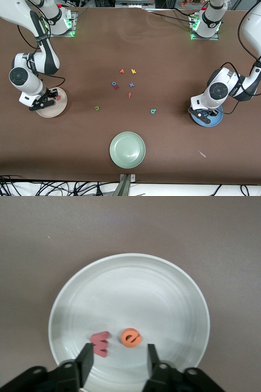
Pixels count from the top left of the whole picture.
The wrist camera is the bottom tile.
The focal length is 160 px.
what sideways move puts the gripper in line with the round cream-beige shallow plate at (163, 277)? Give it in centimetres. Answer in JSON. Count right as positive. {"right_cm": 5.0}
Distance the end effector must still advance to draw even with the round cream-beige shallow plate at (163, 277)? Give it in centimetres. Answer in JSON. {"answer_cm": 3.8}
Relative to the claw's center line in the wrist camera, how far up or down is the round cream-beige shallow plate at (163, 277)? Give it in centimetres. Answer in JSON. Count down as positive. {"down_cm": -7.6}
